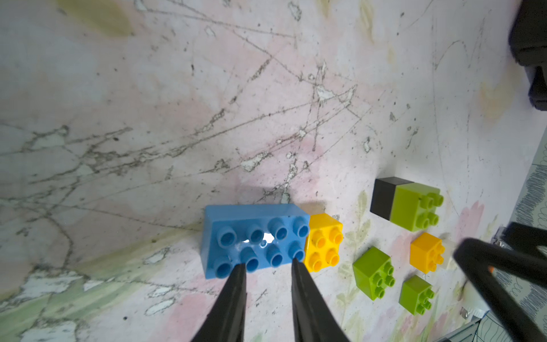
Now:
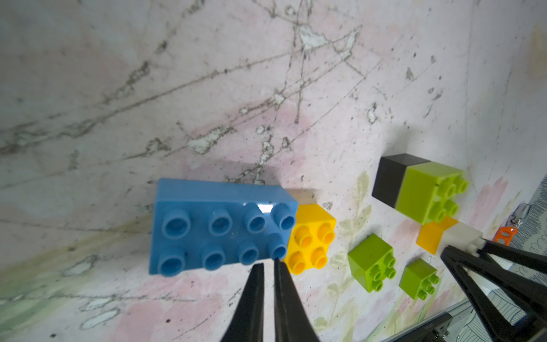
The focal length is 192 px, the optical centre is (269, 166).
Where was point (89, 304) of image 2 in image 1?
[155, 291]
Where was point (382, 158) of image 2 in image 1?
[376, 180]
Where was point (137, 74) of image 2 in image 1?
[217, 116]
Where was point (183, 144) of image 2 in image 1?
[237, 164]
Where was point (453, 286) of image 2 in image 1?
[450, 309]
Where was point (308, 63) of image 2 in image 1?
[322, 109]
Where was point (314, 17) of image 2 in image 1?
[326, 80]
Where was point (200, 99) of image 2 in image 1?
[252, 133]
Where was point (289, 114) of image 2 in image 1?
[308, 144]
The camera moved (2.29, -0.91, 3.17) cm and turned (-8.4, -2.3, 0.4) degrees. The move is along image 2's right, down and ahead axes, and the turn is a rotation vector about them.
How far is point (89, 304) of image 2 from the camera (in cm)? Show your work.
Match in image 1: (155, 291)
Lens distortion: small, but non-square pixels can throw off triangulation
Depth ≈ 8.7 cm
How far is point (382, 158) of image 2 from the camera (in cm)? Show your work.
Match in image 1: (376, 180)
Lens distortion: small
With the camera's turn undone = (376, 180) rotated by (8.4, 2.3, -0.4) degrees = (386, 151)
Shift in y = 151 - 158 = -7 px, too small to triangulate
Depth ≈ 14.3 cm
